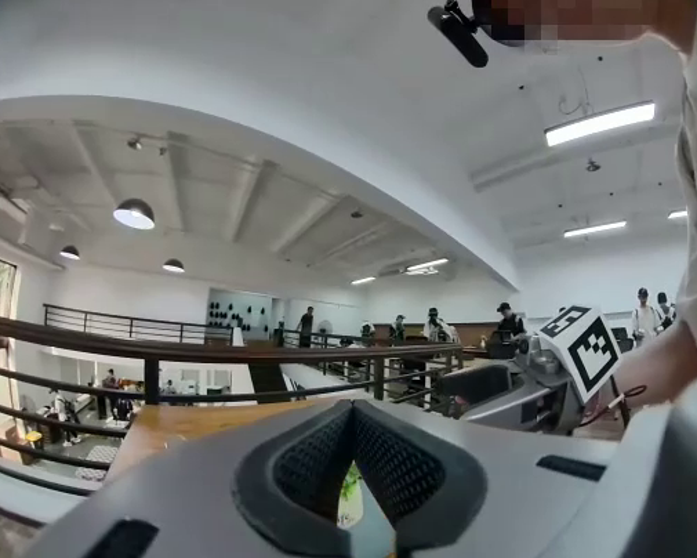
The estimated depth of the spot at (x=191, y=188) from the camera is 349cm.
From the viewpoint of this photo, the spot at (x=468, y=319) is 490cm away.
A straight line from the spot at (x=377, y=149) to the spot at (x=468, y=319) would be 485cm long.
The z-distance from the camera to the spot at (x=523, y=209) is 330cm.
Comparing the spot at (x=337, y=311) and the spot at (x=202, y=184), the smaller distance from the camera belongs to the spot at (x=202, y=184).
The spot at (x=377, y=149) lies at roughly 164cm from the camera.
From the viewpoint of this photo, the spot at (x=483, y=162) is 268cm away.
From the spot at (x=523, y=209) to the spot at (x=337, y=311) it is 511cm.
